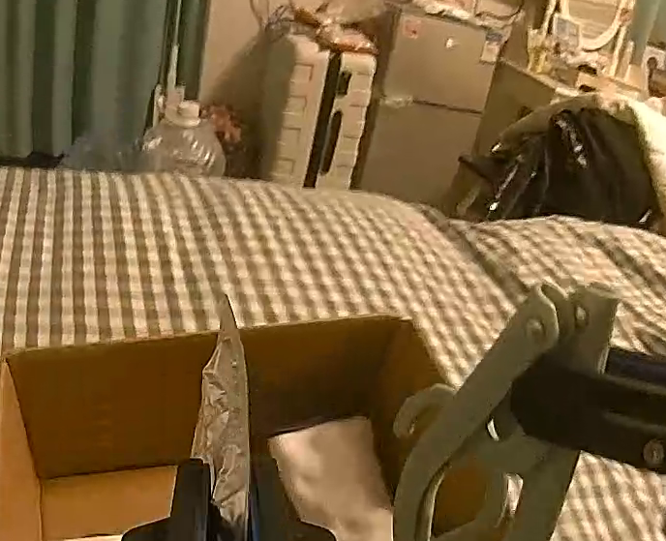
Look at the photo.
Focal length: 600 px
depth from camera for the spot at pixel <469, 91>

1.94 m.

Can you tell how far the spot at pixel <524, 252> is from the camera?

0.66 m.

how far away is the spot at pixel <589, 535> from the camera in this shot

0.37 m.

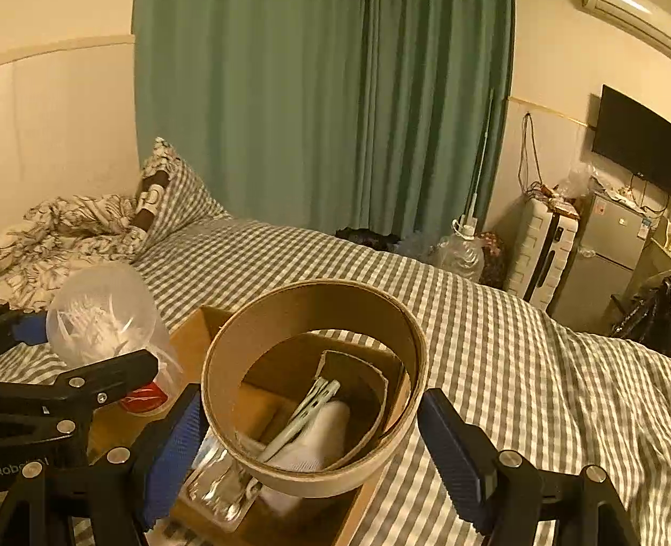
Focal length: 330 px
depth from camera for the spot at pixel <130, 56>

0.58 m.

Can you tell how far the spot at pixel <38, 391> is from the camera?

0.08 m.

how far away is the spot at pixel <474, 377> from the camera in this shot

0.38 m.

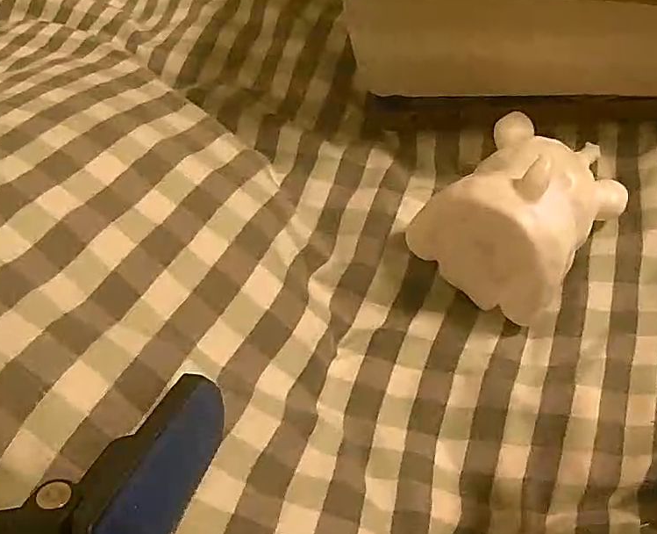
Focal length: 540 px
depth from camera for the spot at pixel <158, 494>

0.09 m.

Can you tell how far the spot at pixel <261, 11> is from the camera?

0.25 m.

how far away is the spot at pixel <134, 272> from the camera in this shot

0.13 m.

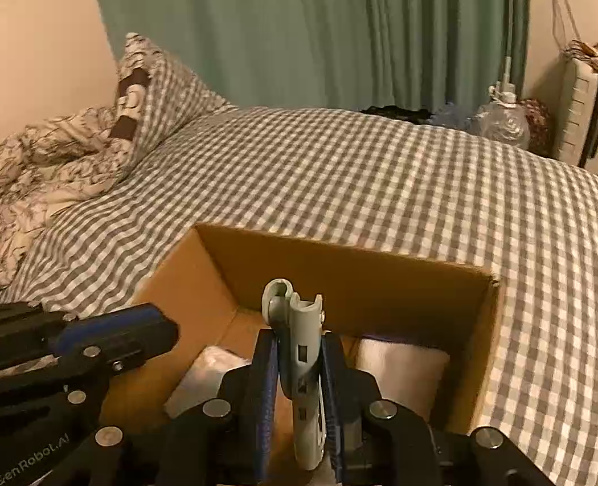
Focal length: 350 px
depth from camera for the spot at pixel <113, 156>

0.45 m.

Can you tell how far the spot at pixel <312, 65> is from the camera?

1.40 m.

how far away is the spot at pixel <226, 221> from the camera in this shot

0.40 m.

